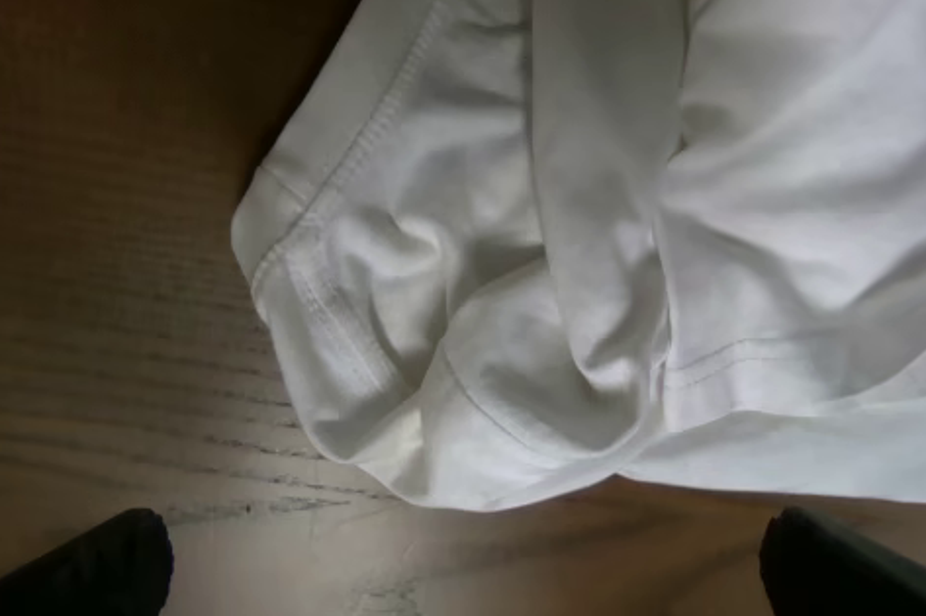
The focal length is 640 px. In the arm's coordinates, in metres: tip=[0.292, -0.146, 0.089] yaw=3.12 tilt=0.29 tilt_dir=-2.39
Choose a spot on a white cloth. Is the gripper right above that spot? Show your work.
White cloth: pixel (662, 223)
Spot straight below the gripper: (396, 345)
Gap right in the picture ~ 0.072 m
Gap up in the picture ~ 0.038 m
Picture right, in the arm's axes = (cos(yaw), sin(yaw)) = (cos(3.12), sin(3.12)) = (-1.000, 0.022)
Picture up, in the arm's axes = (-sin(yaw), cos(yaw)) = (-0.022, -1.000)
Move = gap right * picture right + gap up * picture up = 0.072 * (-1.000, 0.022) + 0.038 * (-0.022, -1.000) = (-0.073, -0.036) m
New position = tip + move = (0.292, -0.146) + (-0.073, -0.036) = (0.219, -0.182) m
Length of the move = sqrt((-0.073)**2 + (-0.036)**2) = 0.081 m
Lined up (within 0.02 m)? 0.081 >= 0.02, so no
